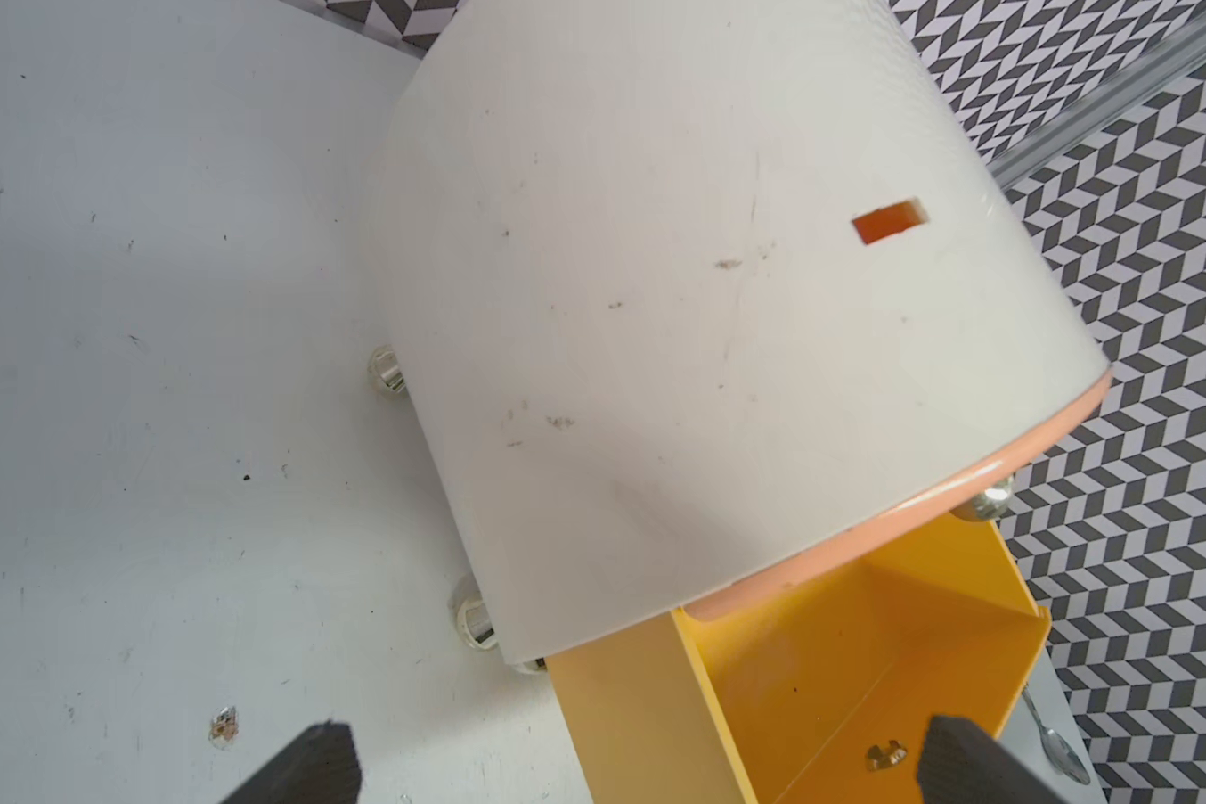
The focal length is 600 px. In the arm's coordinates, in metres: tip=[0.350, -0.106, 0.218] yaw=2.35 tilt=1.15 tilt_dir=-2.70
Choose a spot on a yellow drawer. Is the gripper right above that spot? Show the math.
Yellow drawer: at (846, 664)
Spot straight below the gripper: (290, 766)
Gap right in the picture: about 0.222 m
Gap up in the picture: about 0.042 m
Picture right, in the arm's axes = (cos(yaw), sin(yaw)) = (cos(2.35), sin(2.35)) = (-0.703, 0.711)
Picture up, in the arm's axes = (-sin(yaw), cos(yaw)) = (-0.711, -0.703)
Move = gap right * picture right + gap up * picture up = 0.222 * (-0.703, 0.711) + 0.042 * (-0.711, -0.703) = (-0.186, 0.128) m
Goal = tip + move = (0.350, -0.106) + (-0.186, 0.128) = (0.164, 0.022) m
Distance to move = sqrt((-0.186)^2 + 0.128^2) = 0.226 m
Lined up (within 0.02 m)? 0.226 >= 0.02, so no
